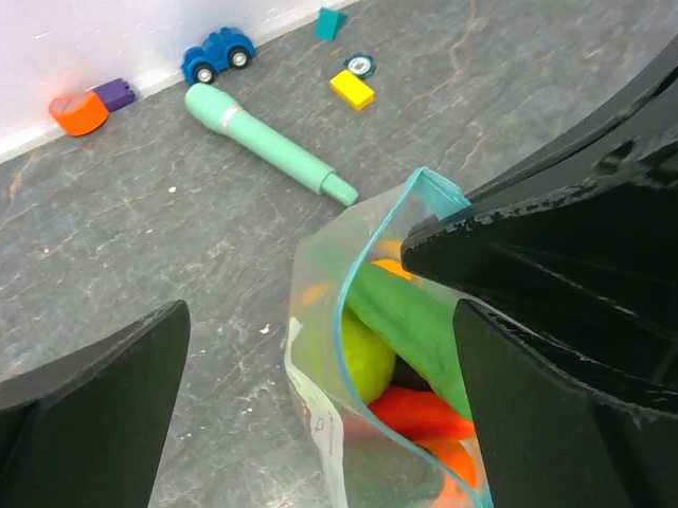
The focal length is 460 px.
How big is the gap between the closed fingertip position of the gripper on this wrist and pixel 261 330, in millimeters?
312

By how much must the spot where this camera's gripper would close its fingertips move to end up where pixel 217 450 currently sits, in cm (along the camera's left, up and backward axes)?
(10.4, -15.9, -26.1)

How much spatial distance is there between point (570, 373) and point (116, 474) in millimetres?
95

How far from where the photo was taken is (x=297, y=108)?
544mm

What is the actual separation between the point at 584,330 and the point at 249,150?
45.9 cm

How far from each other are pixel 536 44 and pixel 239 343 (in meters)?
0.48

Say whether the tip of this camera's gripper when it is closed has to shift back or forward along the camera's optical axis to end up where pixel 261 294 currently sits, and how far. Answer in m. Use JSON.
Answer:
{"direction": "forward", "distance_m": 0.313}

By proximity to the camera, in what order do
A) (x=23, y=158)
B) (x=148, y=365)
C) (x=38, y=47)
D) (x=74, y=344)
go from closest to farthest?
(x=148, y=365), (x=74, y=344), (x=38, y=47), (x=23, y=158)

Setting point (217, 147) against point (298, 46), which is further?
point (298, 46)

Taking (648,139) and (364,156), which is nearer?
(648,139)

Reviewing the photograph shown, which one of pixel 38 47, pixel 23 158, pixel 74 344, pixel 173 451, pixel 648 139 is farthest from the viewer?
pixel 23 158

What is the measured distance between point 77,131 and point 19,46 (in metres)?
0.10

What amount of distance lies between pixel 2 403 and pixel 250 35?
0.61 metres

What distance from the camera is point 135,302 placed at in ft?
1.55

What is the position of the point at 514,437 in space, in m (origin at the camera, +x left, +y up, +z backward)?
(-0.039, -0.041, -0.103)

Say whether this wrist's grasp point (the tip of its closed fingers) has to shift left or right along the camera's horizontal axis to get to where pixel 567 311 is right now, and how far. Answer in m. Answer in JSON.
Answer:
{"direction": "right", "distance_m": 0.069}

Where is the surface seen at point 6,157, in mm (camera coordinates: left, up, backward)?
(420, 123, -563)

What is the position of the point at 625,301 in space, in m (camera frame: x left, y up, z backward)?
(-0.071, -0.012, -0.114)

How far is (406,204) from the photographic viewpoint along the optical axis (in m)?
0.15

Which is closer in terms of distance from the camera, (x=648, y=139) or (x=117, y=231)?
(x=648, y=139)

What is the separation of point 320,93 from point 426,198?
0.45 metres

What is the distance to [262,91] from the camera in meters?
0.56

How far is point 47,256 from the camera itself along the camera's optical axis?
504mm

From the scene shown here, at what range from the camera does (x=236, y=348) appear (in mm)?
444

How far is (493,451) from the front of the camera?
116 mm

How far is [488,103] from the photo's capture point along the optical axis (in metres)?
0.52

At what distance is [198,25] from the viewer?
0.57m
